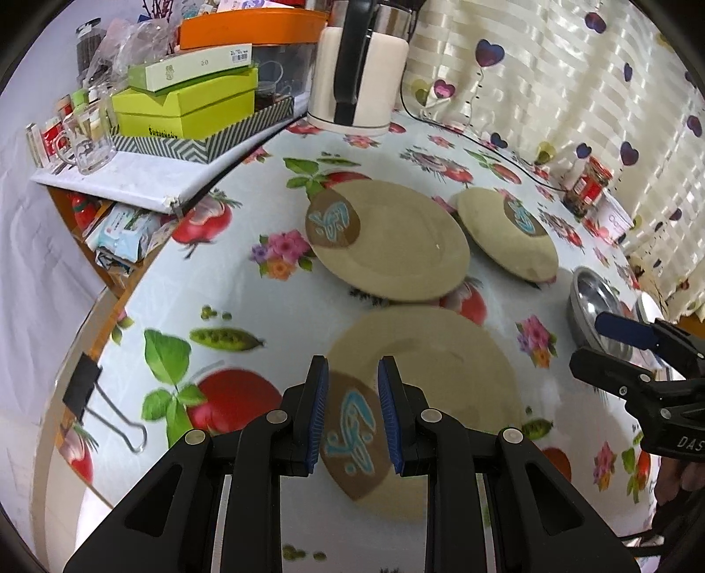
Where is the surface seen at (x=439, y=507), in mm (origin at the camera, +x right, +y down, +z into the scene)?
(20, 47, 45)

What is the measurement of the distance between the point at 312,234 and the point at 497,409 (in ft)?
0.632

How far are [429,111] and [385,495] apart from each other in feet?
2.183

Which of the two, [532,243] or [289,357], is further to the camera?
[532,243]

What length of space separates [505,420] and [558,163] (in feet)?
2.077

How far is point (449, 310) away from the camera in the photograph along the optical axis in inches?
7.66

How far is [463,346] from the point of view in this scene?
0.185 metres

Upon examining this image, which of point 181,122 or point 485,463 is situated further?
point 181,122

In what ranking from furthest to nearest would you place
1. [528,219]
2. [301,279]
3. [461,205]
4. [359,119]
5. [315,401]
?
[359,119] → [528,219] → [461,205] → [301,279] → [315,401]

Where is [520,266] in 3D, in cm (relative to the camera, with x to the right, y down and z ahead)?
(18.3, -3.3, 25.1)

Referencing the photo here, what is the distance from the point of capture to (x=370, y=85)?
0.306 m

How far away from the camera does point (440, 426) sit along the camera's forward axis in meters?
0.072

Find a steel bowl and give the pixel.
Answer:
[591,304]

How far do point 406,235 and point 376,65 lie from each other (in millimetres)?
272

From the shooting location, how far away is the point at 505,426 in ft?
0.505

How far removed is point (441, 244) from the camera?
23.8cm

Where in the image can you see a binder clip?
(102, 406)

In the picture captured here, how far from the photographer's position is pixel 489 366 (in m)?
0.178

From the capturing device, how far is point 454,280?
0.690 ft
